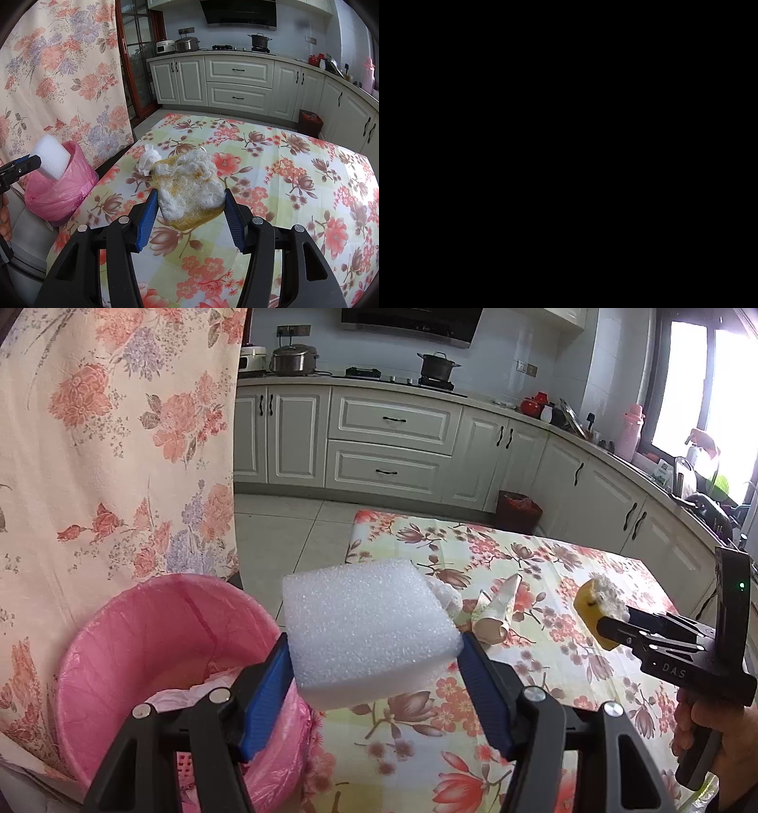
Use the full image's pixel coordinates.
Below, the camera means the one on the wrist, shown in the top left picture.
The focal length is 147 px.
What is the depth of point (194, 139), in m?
0.376
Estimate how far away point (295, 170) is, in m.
0.259
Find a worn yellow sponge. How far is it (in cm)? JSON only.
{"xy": [189, 187], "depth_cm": 11.4}
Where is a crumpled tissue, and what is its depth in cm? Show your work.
Pixel: (149, 160)
Endpoints: (138, 171), (155, 149)
Span in the image = √((155 − 138)² + (171 − 149)²) = 28 px
Real span ≈ 5.7 cm
Distance = focal length × real span ÷ span in the image = 147 × 5.7 ÷ 28 = 29.9 cm
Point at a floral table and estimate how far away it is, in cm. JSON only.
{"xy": [296, 189], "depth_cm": 22.5}
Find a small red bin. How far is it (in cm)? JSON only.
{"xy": [310, 123], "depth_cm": 101.6}
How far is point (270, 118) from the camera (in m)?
1.442
